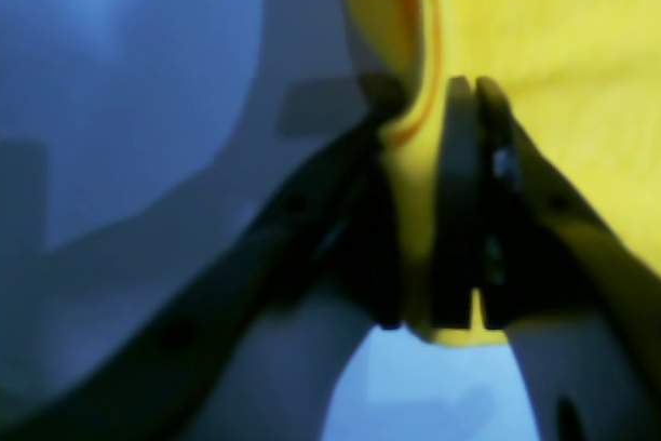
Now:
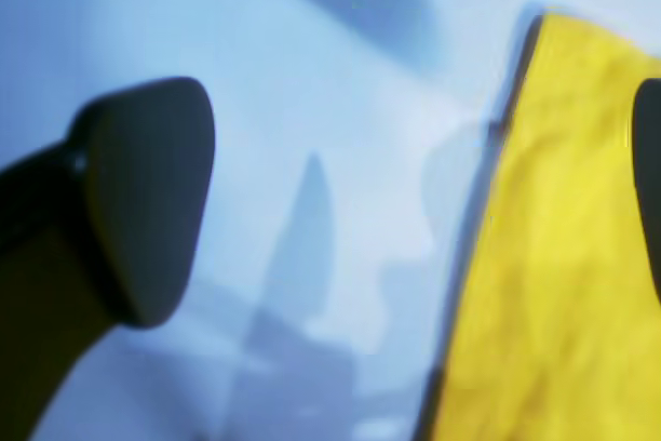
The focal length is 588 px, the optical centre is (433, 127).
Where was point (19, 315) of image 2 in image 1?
on the gripper
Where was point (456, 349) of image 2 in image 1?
out of view
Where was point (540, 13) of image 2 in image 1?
out of view
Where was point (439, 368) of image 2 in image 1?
out of view
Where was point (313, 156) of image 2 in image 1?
out of view
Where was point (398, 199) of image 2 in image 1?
out of view
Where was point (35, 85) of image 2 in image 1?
out of view
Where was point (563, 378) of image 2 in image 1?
out of view
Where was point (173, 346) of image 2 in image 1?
out of view
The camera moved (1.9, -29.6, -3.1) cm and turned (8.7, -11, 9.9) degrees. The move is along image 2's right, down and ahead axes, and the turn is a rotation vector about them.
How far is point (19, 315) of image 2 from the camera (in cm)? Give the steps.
Same point in image 1: it moves with the camera, so can't triangulate
Depth ≈ 6.2 cm
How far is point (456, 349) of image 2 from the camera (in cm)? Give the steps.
Same point in image 1: out of view, so can't triangulate
Depth ≈ 17.9 cm
